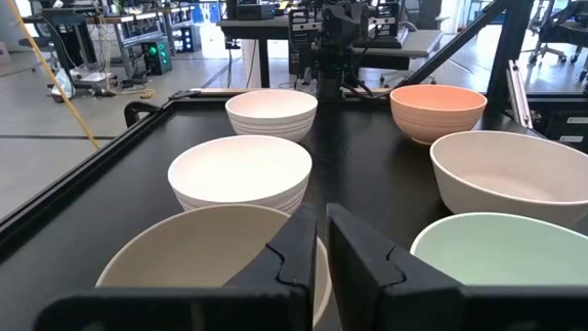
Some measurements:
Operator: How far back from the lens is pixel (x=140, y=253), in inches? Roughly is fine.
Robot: Maybe 10 in.
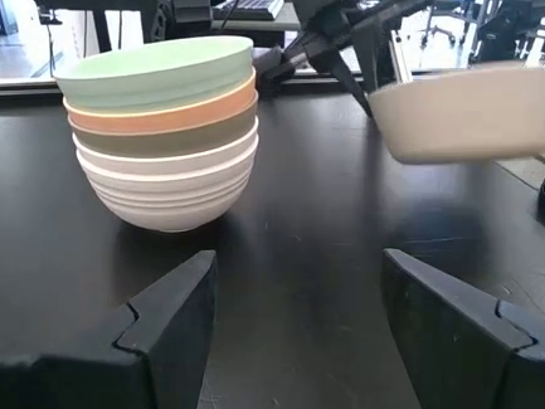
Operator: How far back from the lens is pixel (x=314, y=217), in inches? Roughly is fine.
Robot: Maybe 16 in.
